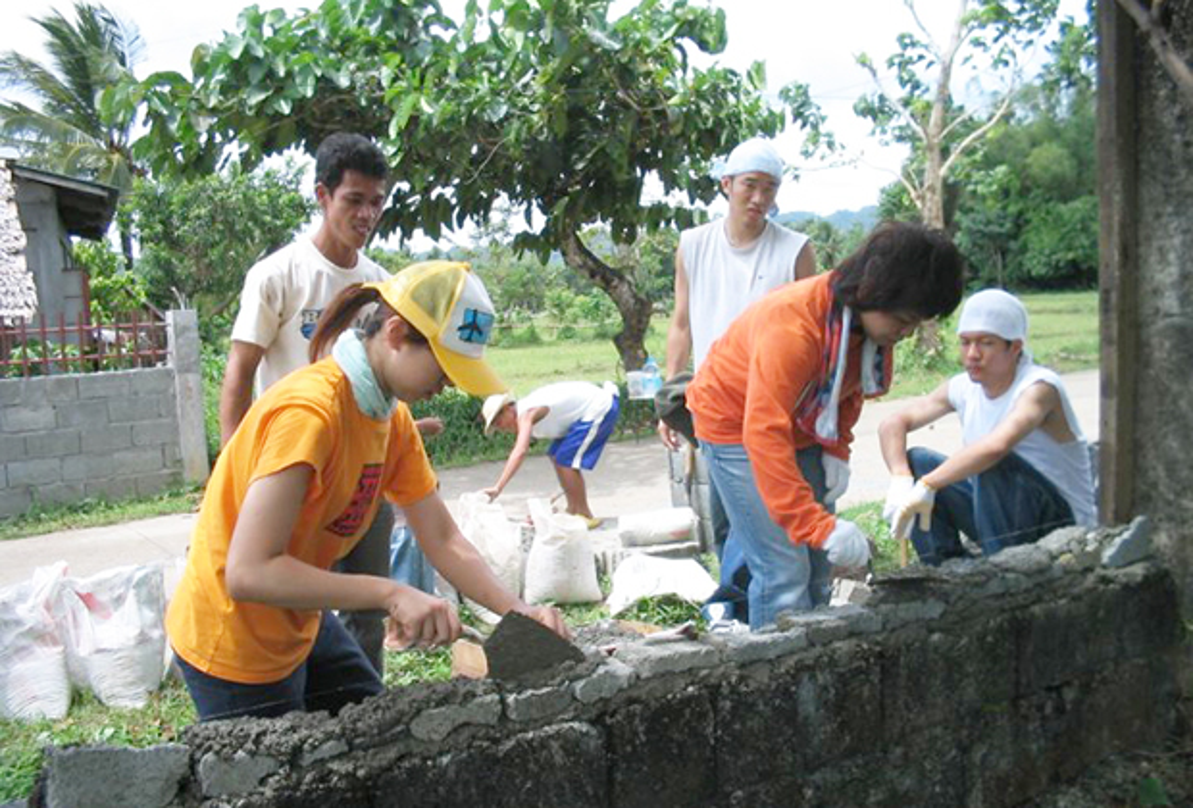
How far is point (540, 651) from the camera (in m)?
2.178
